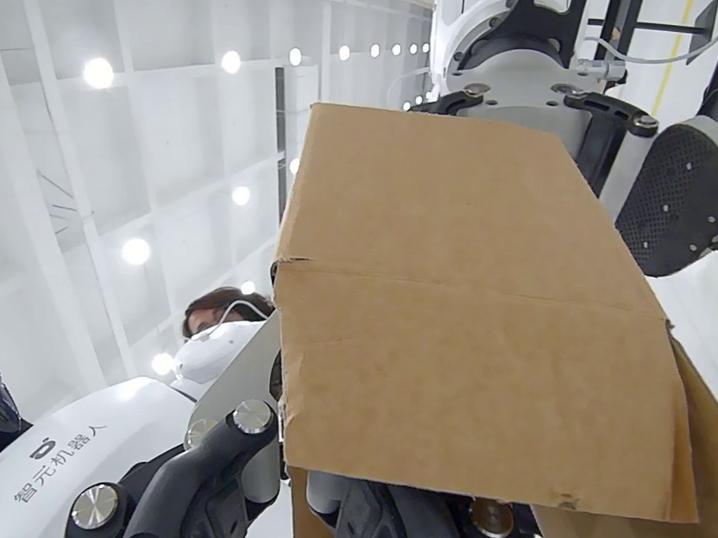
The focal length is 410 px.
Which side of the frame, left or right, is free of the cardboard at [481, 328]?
left
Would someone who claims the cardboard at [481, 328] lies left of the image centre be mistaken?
yes
